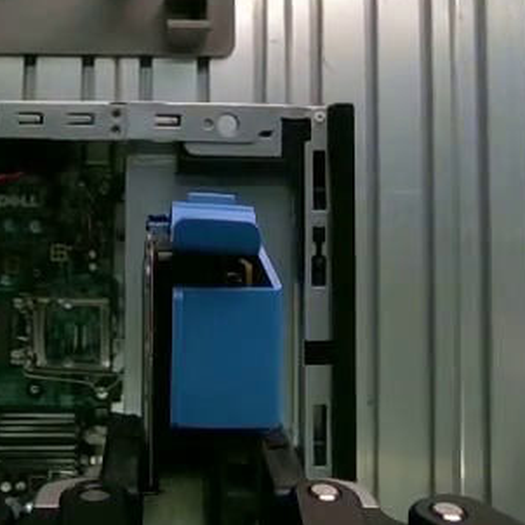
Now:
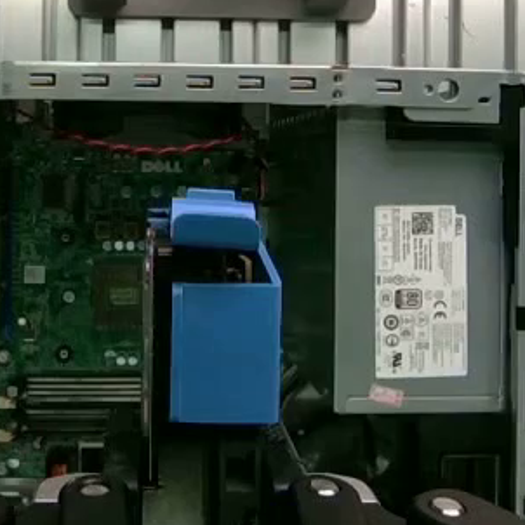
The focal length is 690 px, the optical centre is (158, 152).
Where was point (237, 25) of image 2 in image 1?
[99, 61]
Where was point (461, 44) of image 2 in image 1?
[322, 78]
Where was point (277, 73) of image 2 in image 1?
[55, 109]
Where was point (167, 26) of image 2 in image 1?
[30, 63]
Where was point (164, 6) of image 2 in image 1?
[25, 43]
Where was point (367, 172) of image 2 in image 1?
[158, 206]
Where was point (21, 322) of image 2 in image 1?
out of view
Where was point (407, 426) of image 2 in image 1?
hidden
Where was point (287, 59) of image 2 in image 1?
[149, 95]
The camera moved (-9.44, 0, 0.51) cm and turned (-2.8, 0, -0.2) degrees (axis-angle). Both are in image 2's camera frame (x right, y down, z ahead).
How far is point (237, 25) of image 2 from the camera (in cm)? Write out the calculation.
Same point in image 1: (99, 61)
Lens distortion: small
With the camera's turn undone = (99, 61) rotated by (2.8, 0, 0.2) degrees = (99, 26)
Disparity in x = 99 - 237 = -138 px
Pixels from centre = 99 - 158 = -59 px
Depth = (focal length * move right - pixels from centre * move ahead) / disparity = (690 * (-9.44) - (-59) * 0.51) / (-138) = (-6513.6 - (-30.09)) / (-138) = -6483.51 / (-138) = 47.0 cm
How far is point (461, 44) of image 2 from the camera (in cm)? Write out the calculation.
Same point in image 1: (322, 78)
Lens distortion: small
With the camera's turn undone = (322, 78) rotated by (2.8, 0, 0.2) degrees = (323, 44)
Disparity in x = 323 - 461 = -138 px
Pixels from centre = 323 - 158 = 165 px
Depth = (focal length * move right - pixels from centre * move ahead) / disparity = (690 * (-9.44) - 165 * 0.51) / (-138) = (-6513.6 - 84.15) / (-138) = -6597.75 / (-138) = 47.8 cm
